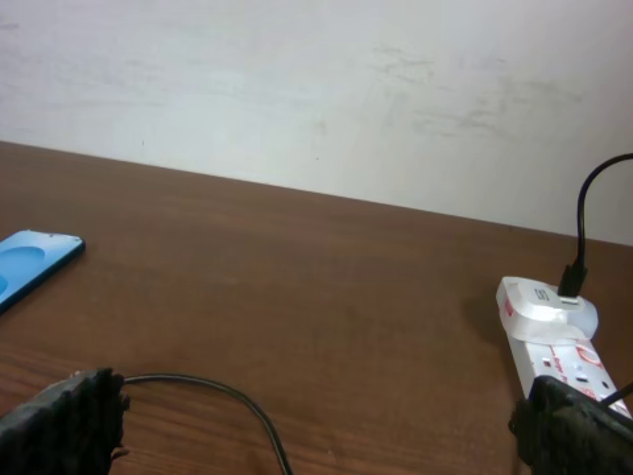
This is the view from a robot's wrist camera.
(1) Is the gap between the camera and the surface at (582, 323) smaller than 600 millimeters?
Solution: Yes.
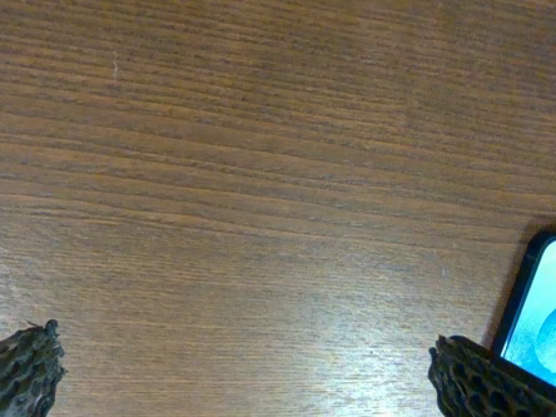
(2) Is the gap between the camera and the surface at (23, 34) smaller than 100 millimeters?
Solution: No.
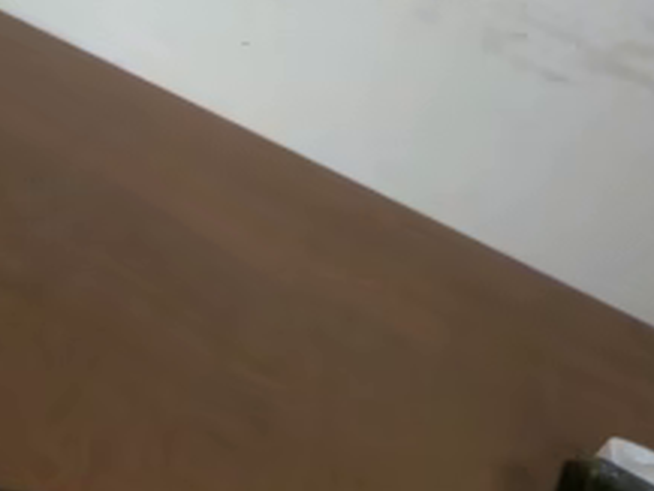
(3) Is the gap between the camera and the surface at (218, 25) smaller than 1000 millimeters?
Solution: Yes.
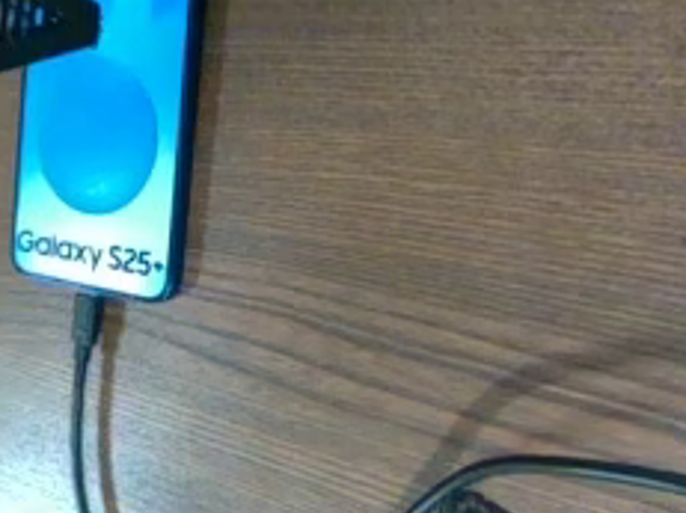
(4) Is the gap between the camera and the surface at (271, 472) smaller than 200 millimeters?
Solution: No.
